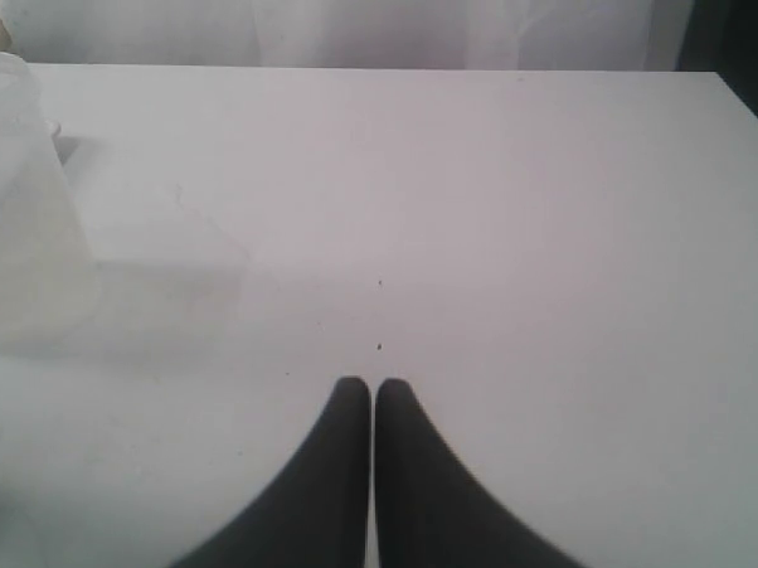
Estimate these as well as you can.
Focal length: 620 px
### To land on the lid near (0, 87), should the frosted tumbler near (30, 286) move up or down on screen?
up

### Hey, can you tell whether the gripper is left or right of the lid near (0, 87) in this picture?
right

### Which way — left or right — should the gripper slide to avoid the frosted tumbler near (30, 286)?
right

